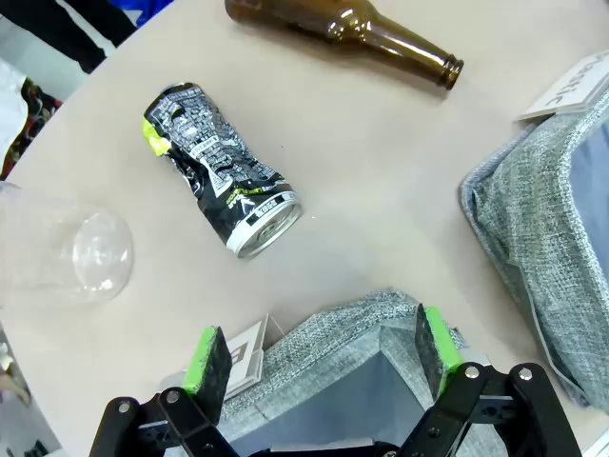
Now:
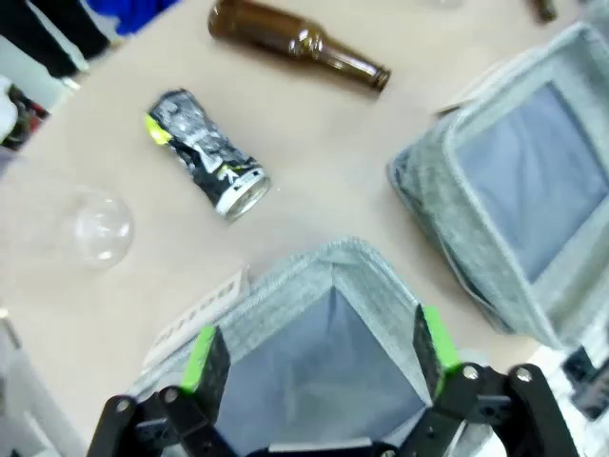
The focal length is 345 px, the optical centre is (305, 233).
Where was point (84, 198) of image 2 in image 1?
[80, 216]
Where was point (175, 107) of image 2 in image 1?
[178, 106]
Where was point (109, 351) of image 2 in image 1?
[107, 396]
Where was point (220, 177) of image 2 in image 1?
[230, 204]
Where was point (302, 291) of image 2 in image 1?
[337, 356]
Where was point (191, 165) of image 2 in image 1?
[196, 183]
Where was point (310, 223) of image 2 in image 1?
[354, 265]
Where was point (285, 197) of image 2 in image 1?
[322, 228]
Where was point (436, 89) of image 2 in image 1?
[518, 88]
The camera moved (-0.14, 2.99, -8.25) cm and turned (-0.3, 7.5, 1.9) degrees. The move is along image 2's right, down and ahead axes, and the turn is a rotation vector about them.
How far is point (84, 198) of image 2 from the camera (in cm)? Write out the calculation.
In image 1: (80, 216)
Lens distortion: too large to triangulate
Estimated depth ≈ 33.4 cm
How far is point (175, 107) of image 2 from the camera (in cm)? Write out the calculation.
In image 1: (178, 106)
Lens distortion: too large to triangulate
Estimated depth ≈ 28.1 cm
